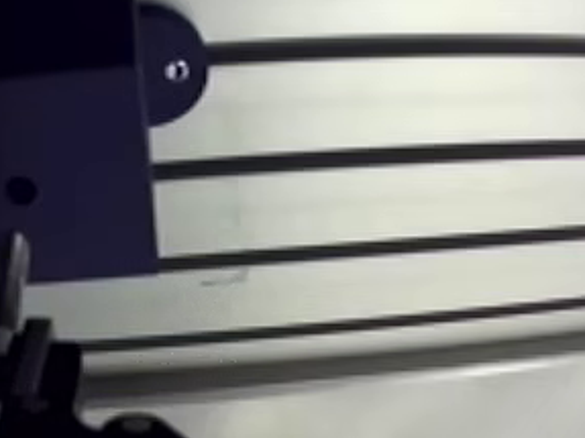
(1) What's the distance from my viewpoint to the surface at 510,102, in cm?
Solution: 30.7 cm
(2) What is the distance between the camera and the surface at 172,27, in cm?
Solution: 25.5 cm
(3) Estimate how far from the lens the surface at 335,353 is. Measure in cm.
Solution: 39.3 cm
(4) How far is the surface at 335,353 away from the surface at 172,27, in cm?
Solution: 20.1 cm
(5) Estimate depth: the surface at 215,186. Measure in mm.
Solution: 311 mm
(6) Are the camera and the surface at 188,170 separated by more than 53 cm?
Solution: nope
